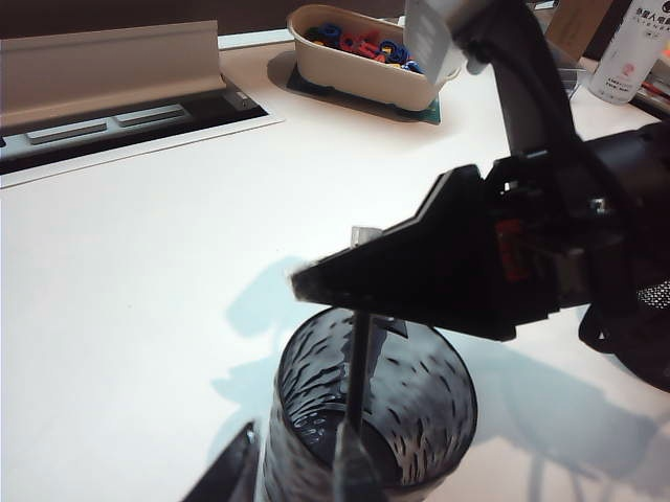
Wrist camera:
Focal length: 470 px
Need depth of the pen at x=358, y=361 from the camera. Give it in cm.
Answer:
approx. 19.1 cm
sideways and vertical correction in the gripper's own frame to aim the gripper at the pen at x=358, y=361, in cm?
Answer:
1.4 cm right; 5.2 cm down
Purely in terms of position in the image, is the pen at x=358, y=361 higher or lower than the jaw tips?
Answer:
higher
